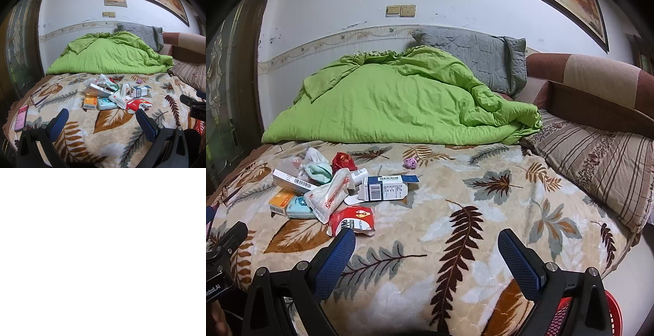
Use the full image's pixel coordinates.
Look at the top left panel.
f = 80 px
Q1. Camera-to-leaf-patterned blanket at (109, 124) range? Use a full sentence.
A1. Judging by eye, the leaf-patterned blanket at (109, 124) is 212 mm from the camera.

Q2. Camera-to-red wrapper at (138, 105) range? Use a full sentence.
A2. Judging by eye, the red wrapper at (138, 105) is 241 mm from the camera.

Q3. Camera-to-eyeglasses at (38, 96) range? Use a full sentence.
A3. Judging by eye, the eyeglasses at (38, 96) are 340 mm from the camera.

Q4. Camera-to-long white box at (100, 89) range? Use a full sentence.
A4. Judging by eye, the long white box at (100, 89) is 273 mm from the camera.

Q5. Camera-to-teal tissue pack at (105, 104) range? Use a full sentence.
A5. Judging by eye, the teal tissue pack at (105, 104) is 269 mm from the camera.

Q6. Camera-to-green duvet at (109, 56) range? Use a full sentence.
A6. Judging by eye, the green duvet at (109, 56) is 656 mm from the camera.

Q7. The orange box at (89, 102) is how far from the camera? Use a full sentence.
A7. Looking through the camera, the orange box at (89, 102) is about 271 mm away.

